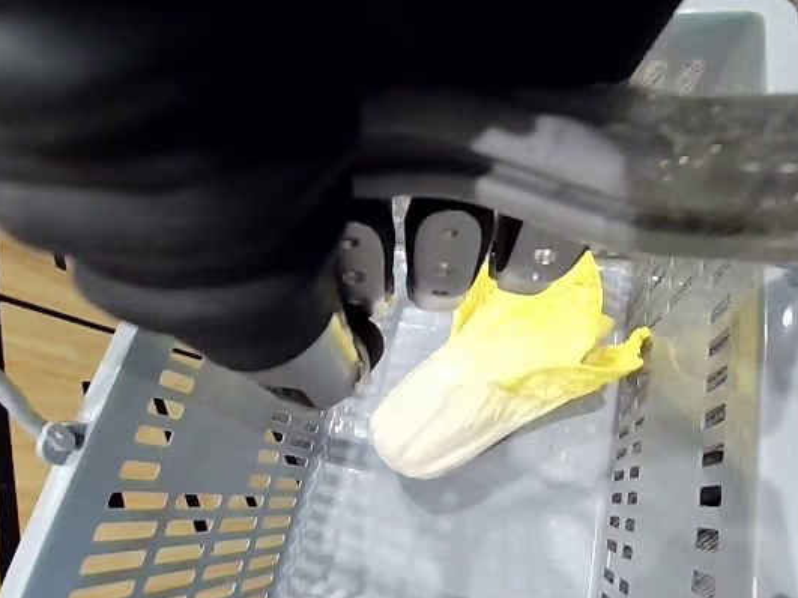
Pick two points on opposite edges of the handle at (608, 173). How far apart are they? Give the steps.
Physical size ≈ 2.0 cm
Endpoints: (605, 245), (612, 89)
Apparent size = √((612 − 605)² + (245 − 89)²) = 156 px
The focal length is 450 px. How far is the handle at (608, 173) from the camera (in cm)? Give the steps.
Distance = focal length × physical size / apparent size = 450 × 2.0 / 156 = 5.8 cm
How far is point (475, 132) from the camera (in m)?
0.059
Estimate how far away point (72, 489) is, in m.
0.190
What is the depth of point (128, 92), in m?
0.041
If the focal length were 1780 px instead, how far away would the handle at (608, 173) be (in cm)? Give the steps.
Distance = focal length × physical size / apparent size = 1780 × 2.0 / 156 = 22.8 cm
